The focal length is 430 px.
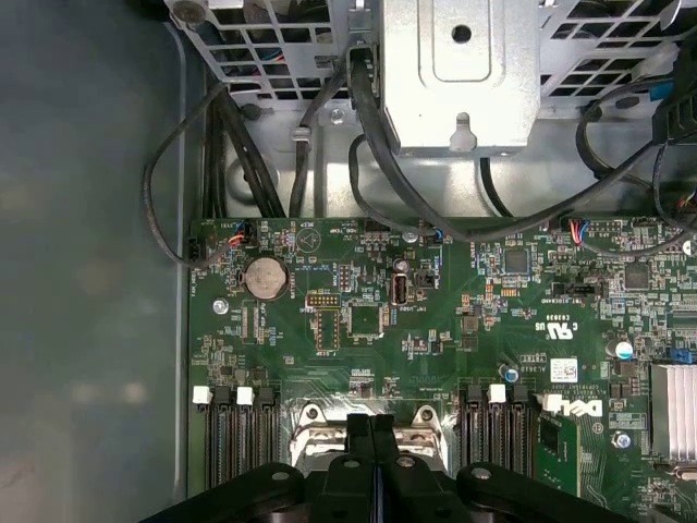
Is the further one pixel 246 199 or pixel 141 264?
pixel 246 199

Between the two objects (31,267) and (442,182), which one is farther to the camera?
(442,182)

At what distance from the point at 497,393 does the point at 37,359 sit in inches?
6.77

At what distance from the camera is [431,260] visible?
0.213 meters

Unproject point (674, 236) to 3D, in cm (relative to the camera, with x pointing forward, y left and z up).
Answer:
(19.7, -15.2, 1.4)

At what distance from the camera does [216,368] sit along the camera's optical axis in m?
0.215

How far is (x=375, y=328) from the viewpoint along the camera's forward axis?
21.3 cm

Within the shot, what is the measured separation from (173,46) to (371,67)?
108mm

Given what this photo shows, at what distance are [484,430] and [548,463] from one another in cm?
3.0

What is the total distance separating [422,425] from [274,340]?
8.2 centimetres

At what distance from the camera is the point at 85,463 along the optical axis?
14.1cm

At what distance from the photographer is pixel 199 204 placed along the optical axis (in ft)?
0.753

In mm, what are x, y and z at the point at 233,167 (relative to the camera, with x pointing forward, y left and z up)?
(234, 61, 54)

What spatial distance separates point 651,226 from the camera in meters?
0.208

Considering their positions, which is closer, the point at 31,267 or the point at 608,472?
the point at 31,267

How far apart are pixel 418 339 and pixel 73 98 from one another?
0.553 ft

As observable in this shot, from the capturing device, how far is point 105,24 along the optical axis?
0.494 feet

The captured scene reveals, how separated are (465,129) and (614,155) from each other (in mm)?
140

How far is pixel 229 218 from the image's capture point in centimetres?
21.8

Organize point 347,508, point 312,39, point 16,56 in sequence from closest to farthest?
point 347,508, point 16,56, point 312,39

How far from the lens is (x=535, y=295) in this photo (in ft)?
0.689

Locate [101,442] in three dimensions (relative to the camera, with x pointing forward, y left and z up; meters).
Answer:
(0.150, 0.085, -0.062)

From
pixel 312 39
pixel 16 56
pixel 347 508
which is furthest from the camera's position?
pixel 312 39
